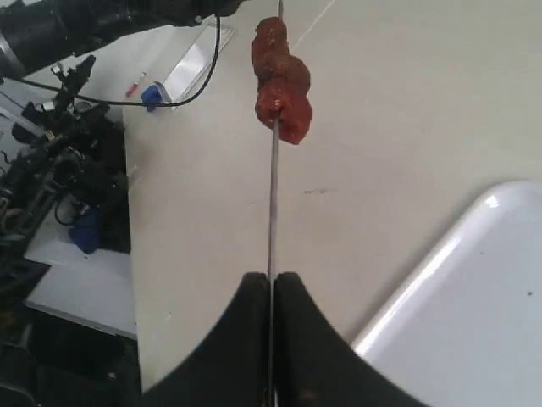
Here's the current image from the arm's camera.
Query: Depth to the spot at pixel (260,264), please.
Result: 19.3 inches
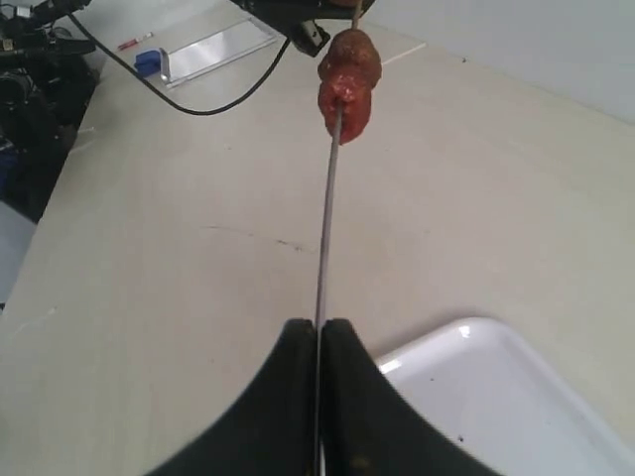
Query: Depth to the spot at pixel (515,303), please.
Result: 13.8 inches
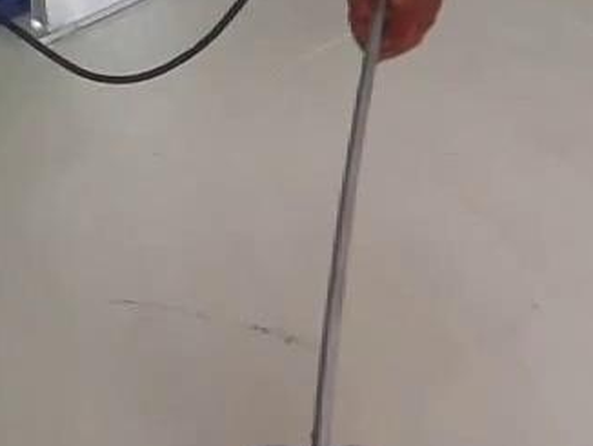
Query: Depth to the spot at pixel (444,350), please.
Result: 16.6 inches
